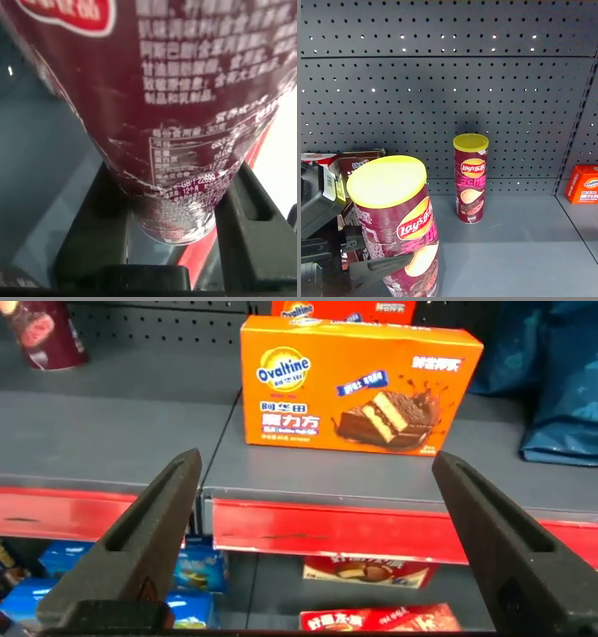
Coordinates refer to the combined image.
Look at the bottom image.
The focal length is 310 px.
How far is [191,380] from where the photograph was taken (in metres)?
0.38

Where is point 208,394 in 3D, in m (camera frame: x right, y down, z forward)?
(-0.102, -0.085, 0.354)

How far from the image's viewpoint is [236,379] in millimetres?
384

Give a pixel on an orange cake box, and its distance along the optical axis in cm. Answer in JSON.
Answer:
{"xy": [359, 385], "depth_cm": 24.1}

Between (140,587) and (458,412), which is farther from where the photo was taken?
(458,412)

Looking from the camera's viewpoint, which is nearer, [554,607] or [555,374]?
[554,607]

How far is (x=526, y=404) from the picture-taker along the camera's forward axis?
0.39 m

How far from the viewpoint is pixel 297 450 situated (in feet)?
0.92

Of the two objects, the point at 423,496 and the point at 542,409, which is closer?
the point at 423,496

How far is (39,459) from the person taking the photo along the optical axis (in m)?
0.25

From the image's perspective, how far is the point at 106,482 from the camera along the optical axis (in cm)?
23.4

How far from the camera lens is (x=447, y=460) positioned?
11.5 centimetres

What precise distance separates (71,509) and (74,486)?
0.02 m

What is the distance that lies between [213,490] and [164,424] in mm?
110

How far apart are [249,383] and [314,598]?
0.52 m

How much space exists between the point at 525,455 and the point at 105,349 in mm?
532

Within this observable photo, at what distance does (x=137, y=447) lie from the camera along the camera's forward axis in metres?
0.27

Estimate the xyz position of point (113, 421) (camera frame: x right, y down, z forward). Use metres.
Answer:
(-0.179, -0.046, 0.301)
